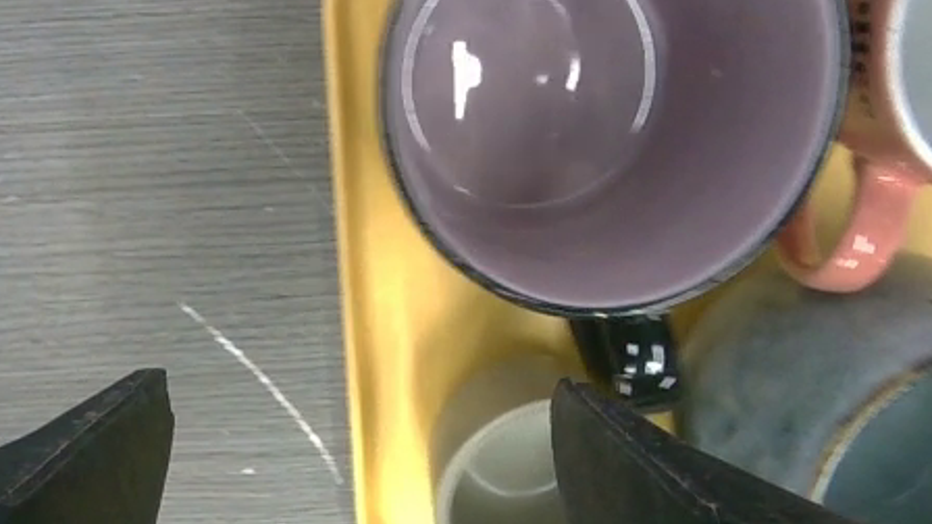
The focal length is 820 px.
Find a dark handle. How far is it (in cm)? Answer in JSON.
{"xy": [625, 350], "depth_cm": 18.1}
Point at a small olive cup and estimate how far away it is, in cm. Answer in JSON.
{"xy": [514, 518], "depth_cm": 25.0}
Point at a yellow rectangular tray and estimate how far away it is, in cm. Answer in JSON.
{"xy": [367, 323], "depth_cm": 25.3}
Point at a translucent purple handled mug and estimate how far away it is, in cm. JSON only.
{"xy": [610, 50], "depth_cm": 22.2}
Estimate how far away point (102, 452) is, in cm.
11.3
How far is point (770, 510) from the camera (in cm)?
8.7
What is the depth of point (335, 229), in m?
0.248
